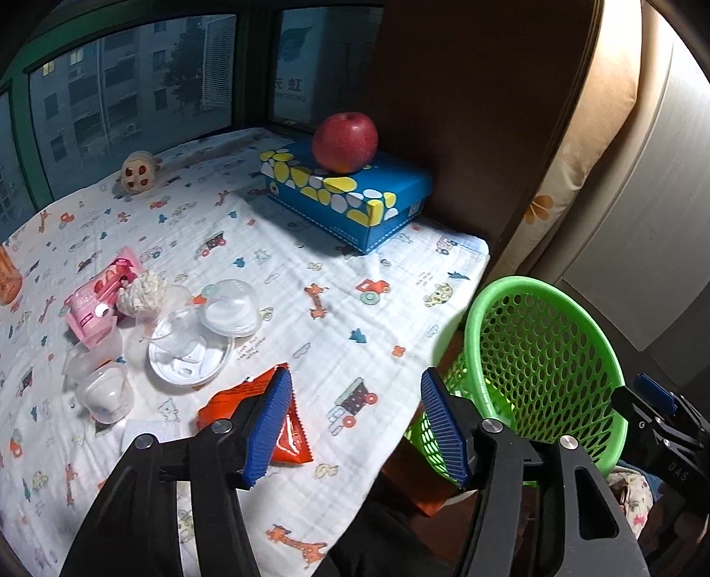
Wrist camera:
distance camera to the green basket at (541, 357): 36 cm.
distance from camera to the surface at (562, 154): 46 cm.
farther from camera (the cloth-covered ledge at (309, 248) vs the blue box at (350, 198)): The cloth-covered ledge.
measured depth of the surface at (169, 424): 19 cm.
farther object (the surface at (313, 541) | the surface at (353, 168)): The surface at (353, 168).
